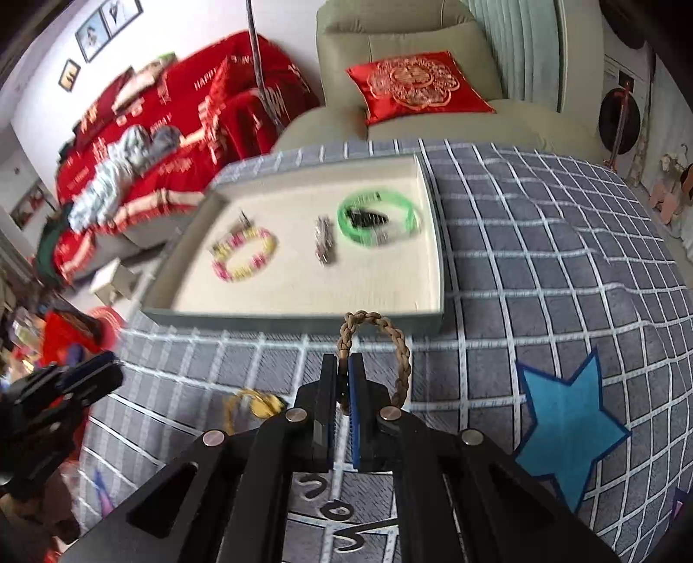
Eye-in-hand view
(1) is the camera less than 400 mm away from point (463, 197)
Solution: yep
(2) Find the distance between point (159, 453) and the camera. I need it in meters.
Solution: Somewhere near 0.167 m.
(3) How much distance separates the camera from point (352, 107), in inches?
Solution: Depth: 31.6 in.
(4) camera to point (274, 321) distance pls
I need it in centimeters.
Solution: About 18.8 cm.
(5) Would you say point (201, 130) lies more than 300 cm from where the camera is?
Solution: nope
